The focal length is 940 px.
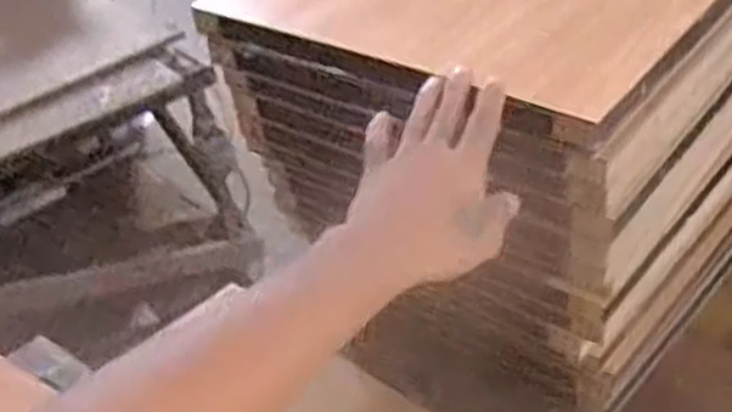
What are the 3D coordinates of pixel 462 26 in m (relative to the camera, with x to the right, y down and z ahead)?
(0.073, -0.135, 0.700)

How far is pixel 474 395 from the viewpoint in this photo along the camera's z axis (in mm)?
853

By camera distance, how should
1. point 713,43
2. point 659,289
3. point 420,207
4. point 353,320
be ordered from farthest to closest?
point 659,289 > point 713,43 > point 420,207 > point 353,320

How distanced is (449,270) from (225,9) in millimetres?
355

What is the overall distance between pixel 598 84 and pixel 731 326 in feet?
1.33

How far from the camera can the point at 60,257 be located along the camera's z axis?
2.28 metres

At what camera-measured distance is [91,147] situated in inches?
87.95

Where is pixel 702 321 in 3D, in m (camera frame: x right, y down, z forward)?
(0.335, 0.116, 0.898)

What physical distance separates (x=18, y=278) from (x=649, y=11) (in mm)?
1848

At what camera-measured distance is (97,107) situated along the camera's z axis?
5.822 ft

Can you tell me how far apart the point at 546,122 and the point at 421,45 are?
0.13m

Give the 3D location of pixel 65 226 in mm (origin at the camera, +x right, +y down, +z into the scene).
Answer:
(-676, 46, 2270)

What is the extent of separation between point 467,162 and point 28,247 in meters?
1.88

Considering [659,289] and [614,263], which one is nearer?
[614,263]

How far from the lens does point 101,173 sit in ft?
7.42

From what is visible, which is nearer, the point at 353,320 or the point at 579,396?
the point at 353,320

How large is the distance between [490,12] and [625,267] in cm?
22.4

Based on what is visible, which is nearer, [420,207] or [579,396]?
[420,207]

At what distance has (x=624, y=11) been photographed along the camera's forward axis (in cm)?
69.0

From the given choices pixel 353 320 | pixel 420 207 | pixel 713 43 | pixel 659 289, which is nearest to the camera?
pixel 353 320

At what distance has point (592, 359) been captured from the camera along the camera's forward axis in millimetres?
764

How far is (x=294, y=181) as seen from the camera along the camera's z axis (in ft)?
2.96

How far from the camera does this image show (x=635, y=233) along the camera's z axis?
2.276ft
